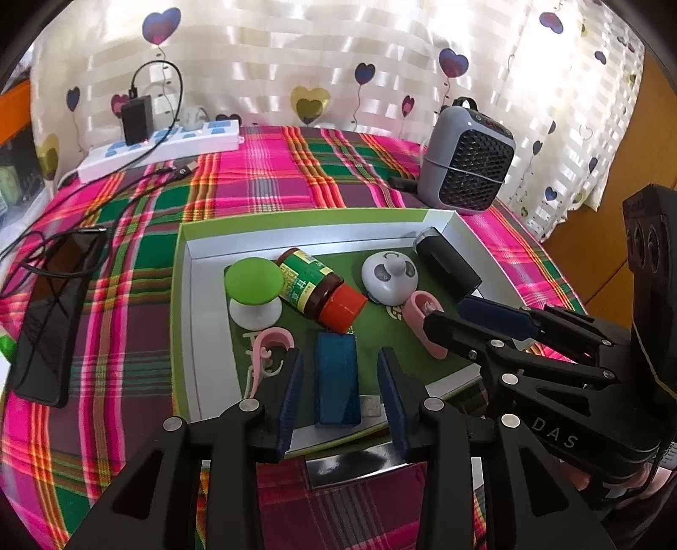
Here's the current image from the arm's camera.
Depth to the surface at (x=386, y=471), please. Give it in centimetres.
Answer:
around 11.0 centimetres
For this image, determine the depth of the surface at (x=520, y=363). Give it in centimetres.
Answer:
around 8.5 centimetres
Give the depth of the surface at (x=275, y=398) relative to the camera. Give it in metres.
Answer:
around 0.082 metres
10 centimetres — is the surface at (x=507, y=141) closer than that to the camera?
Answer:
no
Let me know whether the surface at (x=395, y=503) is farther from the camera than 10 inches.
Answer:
no
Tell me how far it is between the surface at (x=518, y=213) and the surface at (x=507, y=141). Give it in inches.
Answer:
around 27.5 inches
